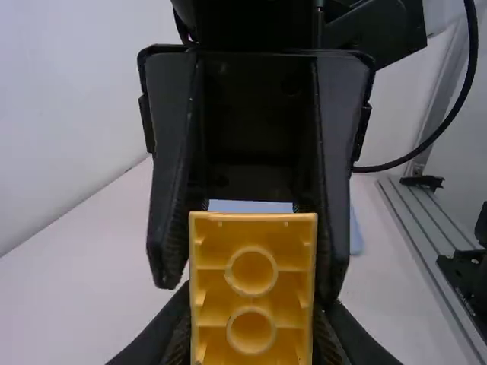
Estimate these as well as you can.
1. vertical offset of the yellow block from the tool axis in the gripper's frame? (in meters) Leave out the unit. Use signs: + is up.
0.019
